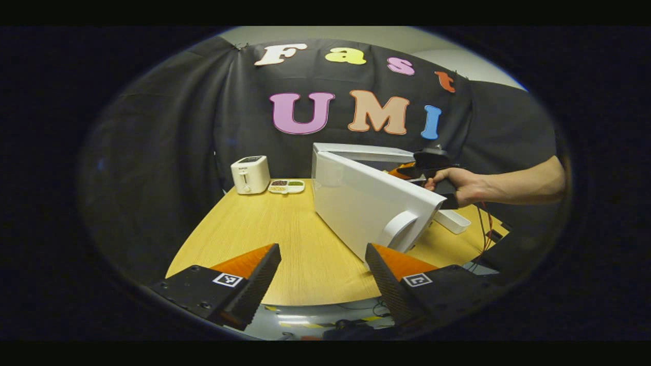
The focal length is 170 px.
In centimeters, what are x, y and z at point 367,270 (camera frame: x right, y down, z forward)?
(9.1, 21.2, 29.8)

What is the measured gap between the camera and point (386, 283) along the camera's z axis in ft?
0.29

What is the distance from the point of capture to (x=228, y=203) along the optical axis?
545 millimetres

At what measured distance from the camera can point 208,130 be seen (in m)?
0.63

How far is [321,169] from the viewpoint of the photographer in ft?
1.41

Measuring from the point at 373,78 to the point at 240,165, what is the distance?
0.80 m

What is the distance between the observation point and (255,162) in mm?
618

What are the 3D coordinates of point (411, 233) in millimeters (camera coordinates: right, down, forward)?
(118, 78, 194)

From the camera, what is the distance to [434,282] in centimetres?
6.2

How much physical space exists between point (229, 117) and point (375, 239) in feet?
2.80

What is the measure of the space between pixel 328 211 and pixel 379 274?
1.090 ft

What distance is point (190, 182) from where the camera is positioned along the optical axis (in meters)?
0.62

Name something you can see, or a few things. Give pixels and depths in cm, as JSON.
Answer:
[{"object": "oven door", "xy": [370, 204], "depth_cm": 27.0}, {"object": "bench", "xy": [283, 230], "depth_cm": 43.4}, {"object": "toaster", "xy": [250, 174], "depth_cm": 59.4}]

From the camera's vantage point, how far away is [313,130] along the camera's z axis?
76.2 cm

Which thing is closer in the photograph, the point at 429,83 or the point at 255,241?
the point at 255,241

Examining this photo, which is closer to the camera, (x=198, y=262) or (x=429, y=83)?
(x=198, y=262)

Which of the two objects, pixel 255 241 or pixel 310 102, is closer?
pixel 255 241

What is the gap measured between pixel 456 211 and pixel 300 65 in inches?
42.28
